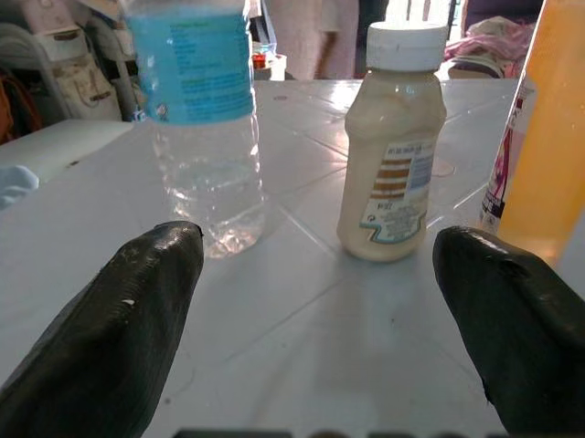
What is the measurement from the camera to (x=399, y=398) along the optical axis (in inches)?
6.48

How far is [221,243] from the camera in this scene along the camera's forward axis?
246 mm

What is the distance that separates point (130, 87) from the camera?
1429 mm

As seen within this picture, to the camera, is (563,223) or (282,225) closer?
(563,223)

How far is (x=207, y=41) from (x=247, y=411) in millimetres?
174

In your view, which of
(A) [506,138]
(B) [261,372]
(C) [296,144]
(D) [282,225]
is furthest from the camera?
(C) [296,144]

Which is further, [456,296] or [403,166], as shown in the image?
[403,166]

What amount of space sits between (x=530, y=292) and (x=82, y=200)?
0.358 metres

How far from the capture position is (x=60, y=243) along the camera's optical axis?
27.5 cm

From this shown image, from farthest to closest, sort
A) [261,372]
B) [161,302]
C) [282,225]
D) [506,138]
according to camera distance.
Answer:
[282,225] → [506,138] → [261,372] → [161,302]

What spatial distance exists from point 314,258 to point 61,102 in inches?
57.50

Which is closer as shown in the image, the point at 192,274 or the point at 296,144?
the point at 192,274

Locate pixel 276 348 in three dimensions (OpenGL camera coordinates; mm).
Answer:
(-9, -67, -189)

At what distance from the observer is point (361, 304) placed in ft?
0.697

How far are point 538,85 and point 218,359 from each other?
0.697 ft

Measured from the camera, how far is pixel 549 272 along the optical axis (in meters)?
0.068

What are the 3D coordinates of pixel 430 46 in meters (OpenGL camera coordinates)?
(0.067, 0.085, -0.179)

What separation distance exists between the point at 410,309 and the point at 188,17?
0.189 meters

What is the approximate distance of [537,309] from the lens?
0.062 m

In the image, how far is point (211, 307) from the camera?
0.214 meters

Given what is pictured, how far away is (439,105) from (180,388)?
0.196 meters

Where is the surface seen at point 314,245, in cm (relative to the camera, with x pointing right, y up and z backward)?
(1.4, -1.8, -26.2)

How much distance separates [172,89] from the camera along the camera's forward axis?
0.183 meters
